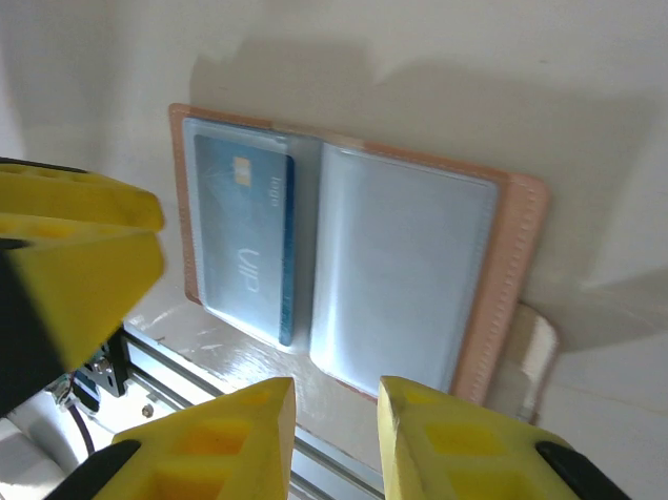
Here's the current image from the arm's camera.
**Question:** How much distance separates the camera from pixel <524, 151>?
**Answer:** 4.5 in

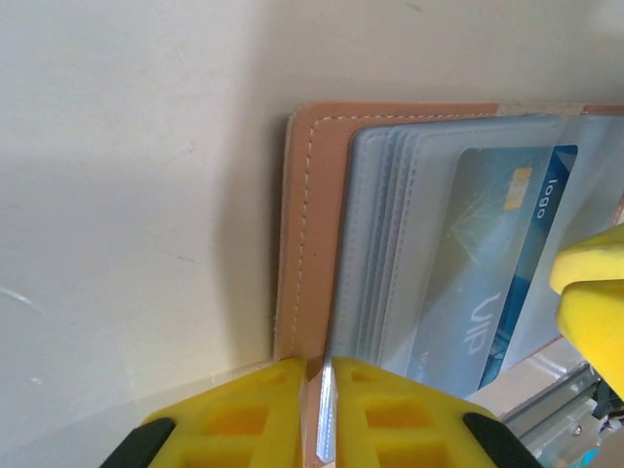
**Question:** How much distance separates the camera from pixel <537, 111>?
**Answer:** 4.1 in

